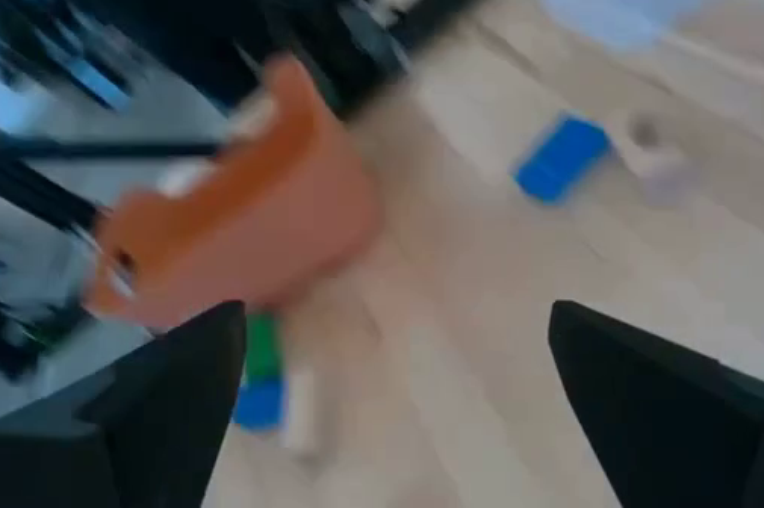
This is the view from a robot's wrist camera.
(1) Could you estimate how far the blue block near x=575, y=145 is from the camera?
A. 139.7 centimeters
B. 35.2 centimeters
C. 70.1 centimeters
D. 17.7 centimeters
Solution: B
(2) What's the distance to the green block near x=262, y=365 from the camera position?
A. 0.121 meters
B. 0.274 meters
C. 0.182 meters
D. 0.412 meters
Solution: D
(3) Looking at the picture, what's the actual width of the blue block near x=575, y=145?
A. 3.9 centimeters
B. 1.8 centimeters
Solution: A
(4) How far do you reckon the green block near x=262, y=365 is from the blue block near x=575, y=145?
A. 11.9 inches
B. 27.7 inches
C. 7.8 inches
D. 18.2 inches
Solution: A
